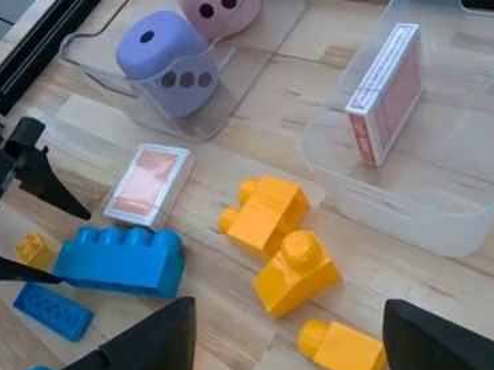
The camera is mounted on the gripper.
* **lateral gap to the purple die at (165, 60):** 9.5 centimeters to the left
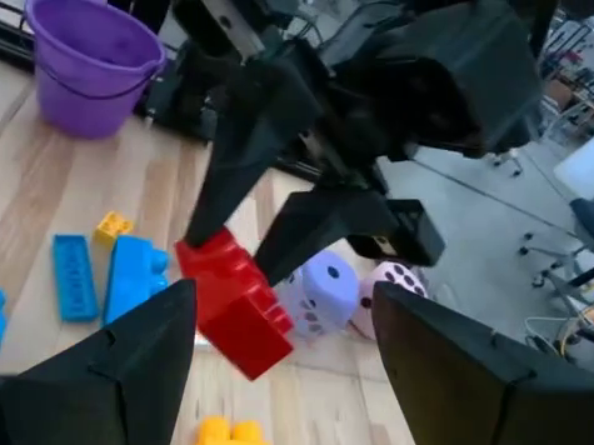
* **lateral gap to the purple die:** 6.6 centimeters to the right
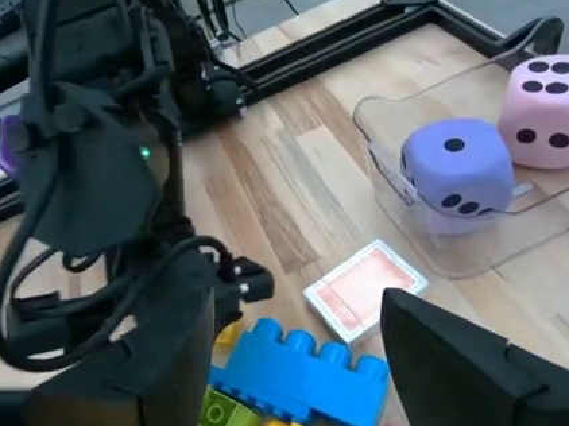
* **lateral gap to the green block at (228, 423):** 3.5 centimeters to the left
